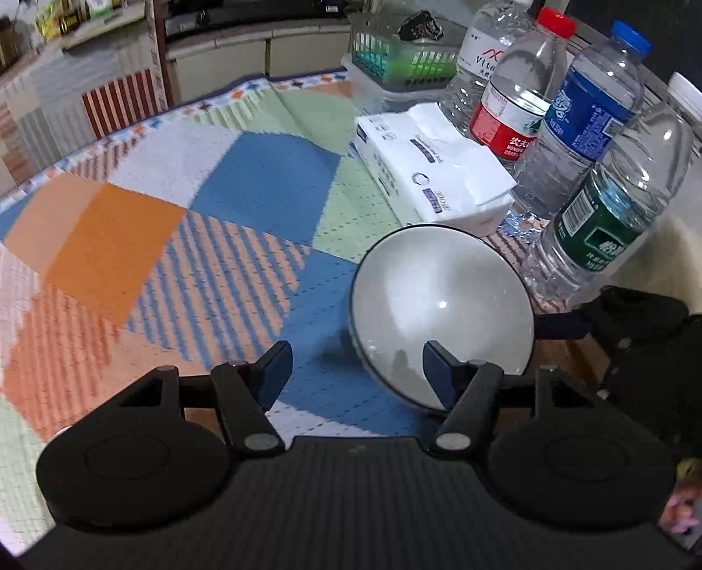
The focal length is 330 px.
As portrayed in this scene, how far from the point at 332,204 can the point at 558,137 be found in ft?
0.66

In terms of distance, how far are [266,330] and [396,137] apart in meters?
0.20

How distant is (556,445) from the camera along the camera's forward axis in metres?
0.05

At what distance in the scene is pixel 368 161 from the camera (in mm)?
302

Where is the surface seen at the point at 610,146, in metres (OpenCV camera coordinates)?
(0.177, -0.085, 0.160)

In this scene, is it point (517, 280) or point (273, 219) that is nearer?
point (517, 280)

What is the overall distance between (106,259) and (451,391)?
28.2 cm

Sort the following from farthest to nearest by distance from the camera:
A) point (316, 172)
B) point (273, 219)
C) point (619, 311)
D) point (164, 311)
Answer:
point (316, 172)
point (273, 219)
point (164, 311)
point (619, 311)

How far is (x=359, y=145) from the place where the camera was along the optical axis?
310 millimetres

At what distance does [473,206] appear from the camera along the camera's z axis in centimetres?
24.4

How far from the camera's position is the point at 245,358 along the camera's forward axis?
210mm

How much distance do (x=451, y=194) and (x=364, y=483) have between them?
23.2 centimetres

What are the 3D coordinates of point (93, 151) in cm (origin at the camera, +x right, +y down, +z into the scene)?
(-32.0, -14.7, 28.6)

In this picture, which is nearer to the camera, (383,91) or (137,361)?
(137,361)

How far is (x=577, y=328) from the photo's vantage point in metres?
0.18

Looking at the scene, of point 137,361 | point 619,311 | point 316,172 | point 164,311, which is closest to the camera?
point 619,311

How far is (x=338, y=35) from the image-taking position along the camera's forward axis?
3.223ft

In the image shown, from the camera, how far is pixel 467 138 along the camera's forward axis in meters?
0.28

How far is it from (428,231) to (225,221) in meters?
0.17

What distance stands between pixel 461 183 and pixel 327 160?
0.449 feet

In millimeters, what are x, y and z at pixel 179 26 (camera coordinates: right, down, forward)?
(-548, -773, 697)

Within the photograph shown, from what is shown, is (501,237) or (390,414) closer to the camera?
(390,414)

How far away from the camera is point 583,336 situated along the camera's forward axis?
0.18m
